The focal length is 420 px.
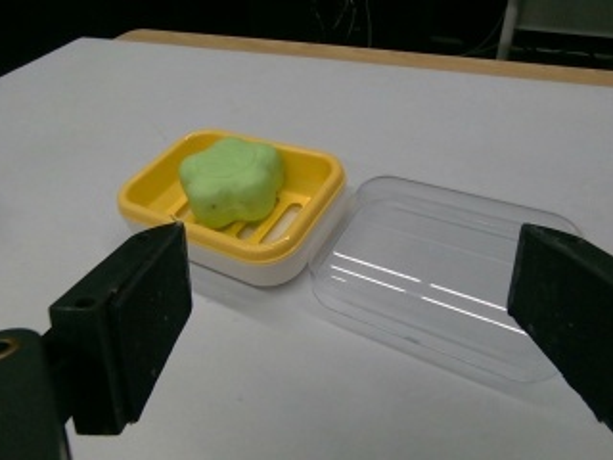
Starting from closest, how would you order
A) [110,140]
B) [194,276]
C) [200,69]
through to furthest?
[194,276] < [110,140] < [200,69]

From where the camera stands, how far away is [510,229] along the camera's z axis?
24.8 centimetres

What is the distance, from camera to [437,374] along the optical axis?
193 mm

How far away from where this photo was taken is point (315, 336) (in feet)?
0.706

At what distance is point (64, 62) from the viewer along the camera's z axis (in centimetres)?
54.9

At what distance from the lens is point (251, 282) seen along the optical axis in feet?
0.760

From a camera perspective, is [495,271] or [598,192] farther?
[598,192]

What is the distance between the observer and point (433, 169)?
0.981 ft

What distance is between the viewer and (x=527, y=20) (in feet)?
4.568

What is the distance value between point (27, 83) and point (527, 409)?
609mm

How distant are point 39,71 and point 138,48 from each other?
0.128 metres

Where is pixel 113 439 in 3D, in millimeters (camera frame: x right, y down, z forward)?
(-88, 96, 191)

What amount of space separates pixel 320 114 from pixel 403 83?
90 millimetres

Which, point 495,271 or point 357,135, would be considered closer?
point 495,271

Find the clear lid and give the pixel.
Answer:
[445, 275]

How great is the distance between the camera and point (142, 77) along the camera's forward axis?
48.0cm

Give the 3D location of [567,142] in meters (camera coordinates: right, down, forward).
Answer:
(0.192, -0.064, 0.301)

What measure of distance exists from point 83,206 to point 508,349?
0.997 ft
